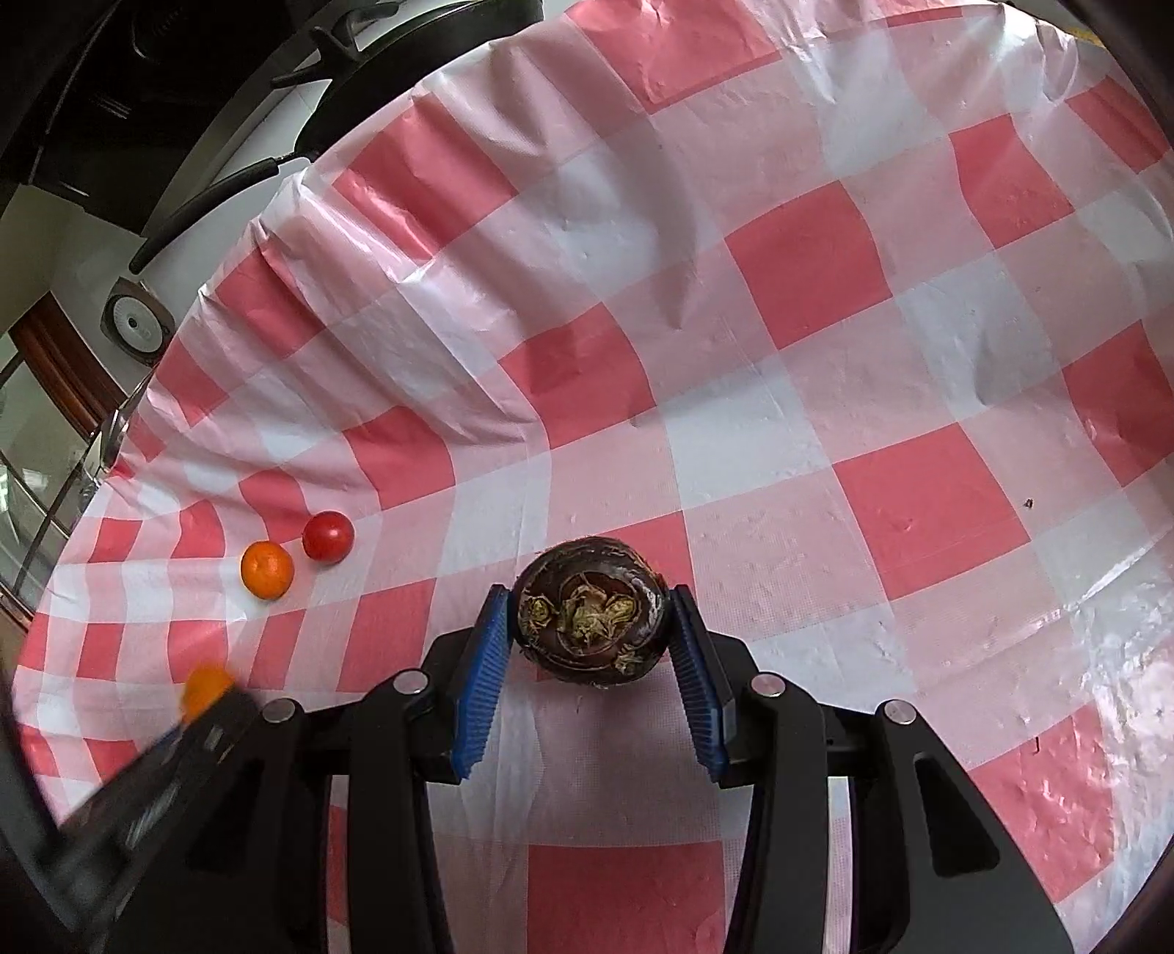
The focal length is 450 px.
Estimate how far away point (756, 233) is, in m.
0.144
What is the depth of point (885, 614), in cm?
10.3
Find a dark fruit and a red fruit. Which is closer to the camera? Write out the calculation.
Dark fruit: at (588, 604), depth ≈ 10.3 cm
Red fruit: at (328, 538), depth ≈ 22.7 cm
Comparison: 10.3 < 22.7
Closer: dark fruit
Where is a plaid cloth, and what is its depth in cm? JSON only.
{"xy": [805, 303], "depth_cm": 15.4}
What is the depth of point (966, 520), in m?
0.104
